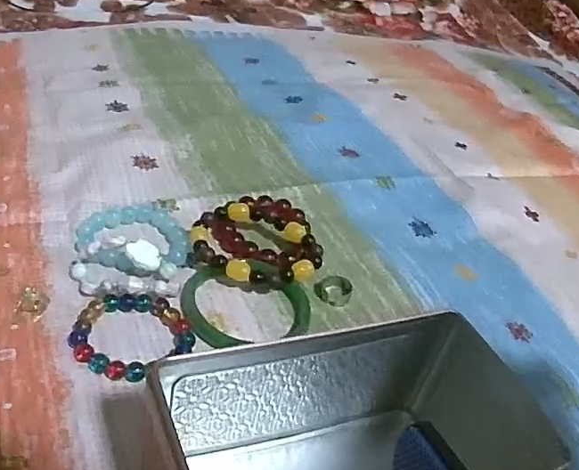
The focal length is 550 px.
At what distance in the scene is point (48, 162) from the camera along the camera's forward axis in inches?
15.51

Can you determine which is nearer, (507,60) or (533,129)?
(533,129)

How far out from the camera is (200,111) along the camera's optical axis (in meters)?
0.514

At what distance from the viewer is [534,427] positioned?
195 mm

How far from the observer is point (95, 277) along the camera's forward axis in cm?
30.6

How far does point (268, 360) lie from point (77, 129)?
32.8 centimetres

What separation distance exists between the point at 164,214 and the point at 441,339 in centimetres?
20.8

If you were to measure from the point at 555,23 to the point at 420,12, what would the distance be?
0.420m

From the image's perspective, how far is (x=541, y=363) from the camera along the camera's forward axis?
32.0 centimetres

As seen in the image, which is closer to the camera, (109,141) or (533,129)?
(109,141)

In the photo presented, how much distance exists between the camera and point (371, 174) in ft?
1.559

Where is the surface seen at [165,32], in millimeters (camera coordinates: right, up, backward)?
(-156, 275, -688)

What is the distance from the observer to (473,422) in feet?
0.742

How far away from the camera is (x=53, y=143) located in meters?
0.420

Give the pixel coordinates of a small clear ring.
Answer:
(332,292)

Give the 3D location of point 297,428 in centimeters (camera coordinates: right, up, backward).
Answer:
(0.6, -8.7, -23.7)

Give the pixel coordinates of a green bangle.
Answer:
(247, 312)

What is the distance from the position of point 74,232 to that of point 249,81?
331 mm

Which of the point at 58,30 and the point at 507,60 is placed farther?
the point at 507,60
